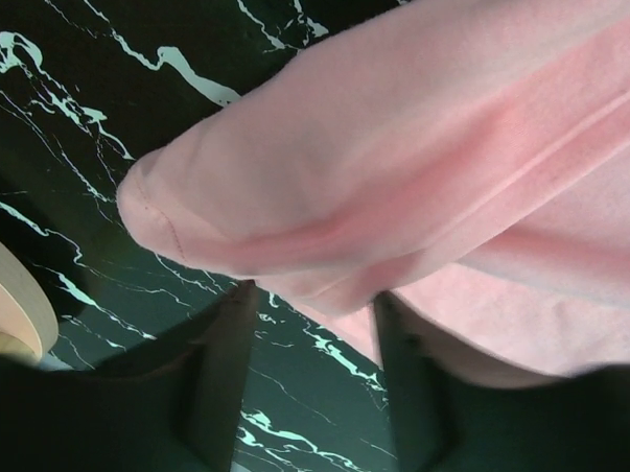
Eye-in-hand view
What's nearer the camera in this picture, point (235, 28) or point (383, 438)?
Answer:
Point (235, 28).
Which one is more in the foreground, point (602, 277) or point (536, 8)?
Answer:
Point (536, 8).
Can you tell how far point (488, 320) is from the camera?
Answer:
Approx. 7.0 inches.
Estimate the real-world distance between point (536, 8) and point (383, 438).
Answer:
Approx. 10.4 inches.
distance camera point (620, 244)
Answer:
Approx. 5.4 inches.
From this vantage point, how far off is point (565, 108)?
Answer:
Approx. 4.5 inches.
